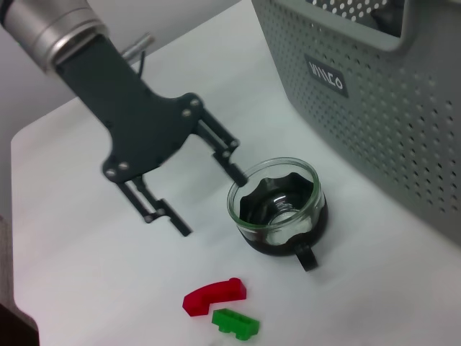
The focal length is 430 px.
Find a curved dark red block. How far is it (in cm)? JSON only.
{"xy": [231, 290], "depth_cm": 33.4}
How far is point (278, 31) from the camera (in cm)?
38.2
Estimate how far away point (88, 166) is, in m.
0.573
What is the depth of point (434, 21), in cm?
19.5
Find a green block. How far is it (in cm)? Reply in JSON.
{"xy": [229, 321], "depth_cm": 31.5}
